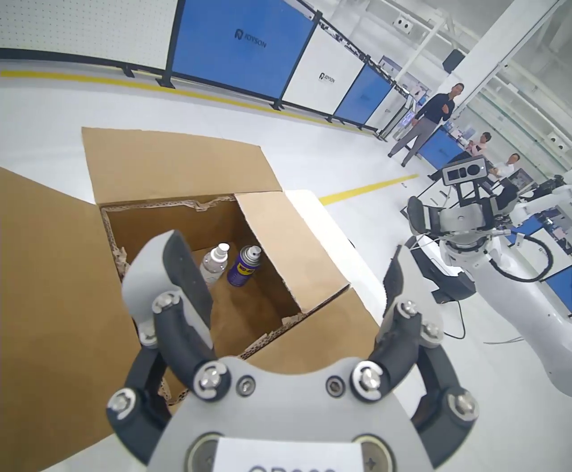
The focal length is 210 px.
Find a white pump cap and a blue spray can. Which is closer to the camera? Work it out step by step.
White pump cap: pixel (222, 248), depth ~ 32.2 cm
Blue spray can: pixel (244, 268), depth ~ 38.5 cm
Compare the depths: 32.2 < 38.5
Answer: white pump cap
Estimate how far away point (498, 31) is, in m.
3.125
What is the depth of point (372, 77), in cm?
343.5
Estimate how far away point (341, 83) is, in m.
3.246
